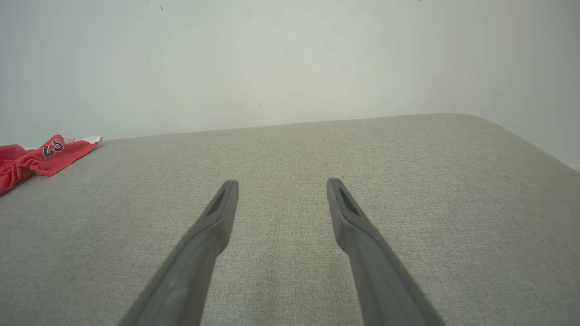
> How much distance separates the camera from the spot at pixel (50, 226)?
Approx. 25.6 cm
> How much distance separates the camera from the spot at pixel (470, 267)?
Approx. 17.7 cm
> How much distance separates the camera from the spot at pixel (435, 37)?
Approx. 50.0 cm
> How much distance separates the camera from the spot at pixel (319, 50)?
Approx. 53.3 cm
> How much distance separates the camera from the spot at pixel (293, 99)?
Approx. 59.9 cm
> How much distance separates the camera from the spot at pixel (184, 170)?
Approx. 32.4 cm
